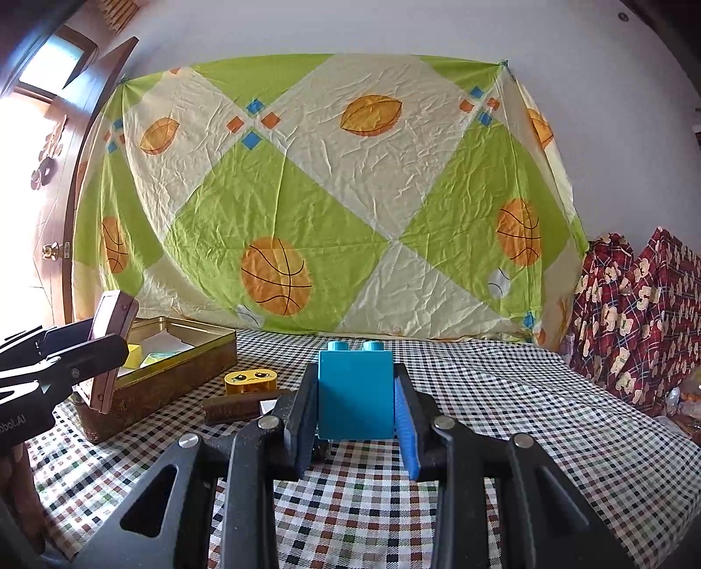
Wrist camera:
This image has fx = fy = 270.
lens-to-point (472, 98) distance = 49 centimeters
distance from point (196, 356) to point (423, 275) = 43 centimeters
point (386, 310) depth from viewpoint = 54 centimeters
point (423, 275) depth estimate = 53 centimeters
dist point (386, 310) to point (511, 448) = 48 centimeters
point (196, 356) observed depth = 29 centimeters
sensor-to-point (294, 87) distance = 48 centimeters
distance from camera to point (511, 448) = 6 centimeters
